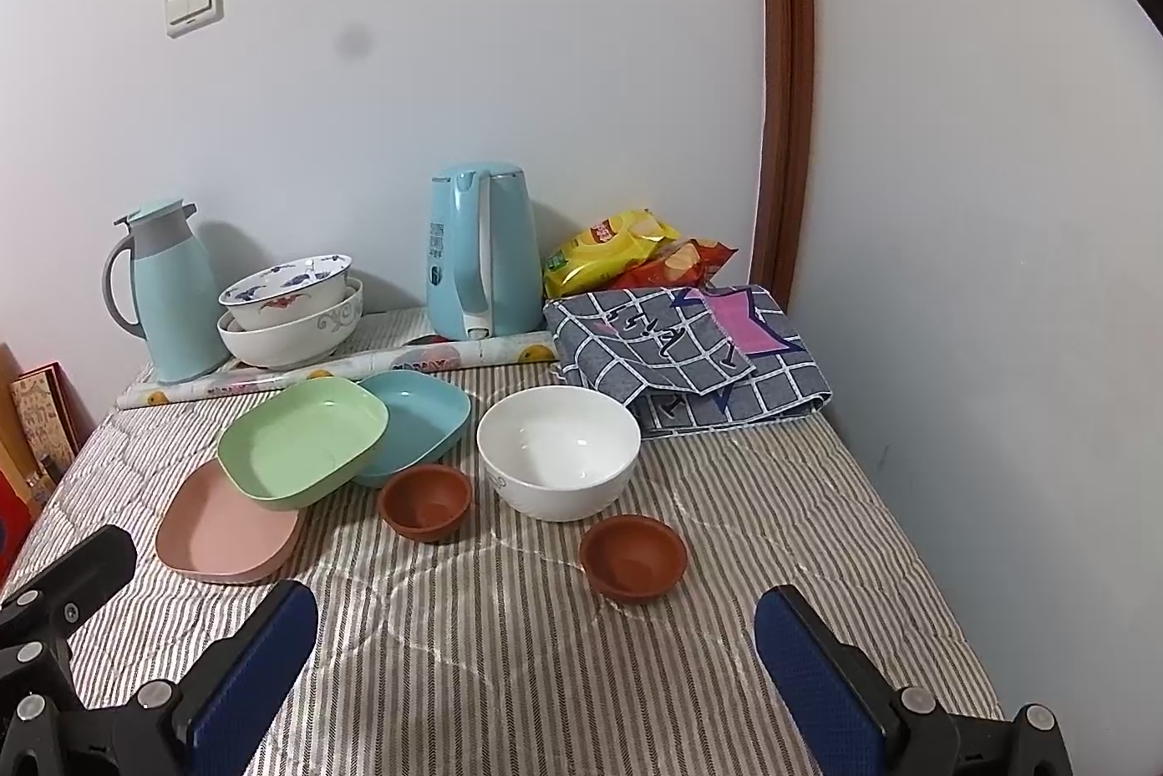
the white bowl at (556,448) width across:
117 millimetres
farthest of the white bowl at (556,448) and the blue plate at (426,410):
the blue plate
the small brown bowl at (635,558) distance from the blue plate at (426,410):
254 millimetres
the green plate at (310,437) depth (from camera):
424 millimetres
distance between the green plate at (310,437) and the white bowl at (556,448):
217 millimetres
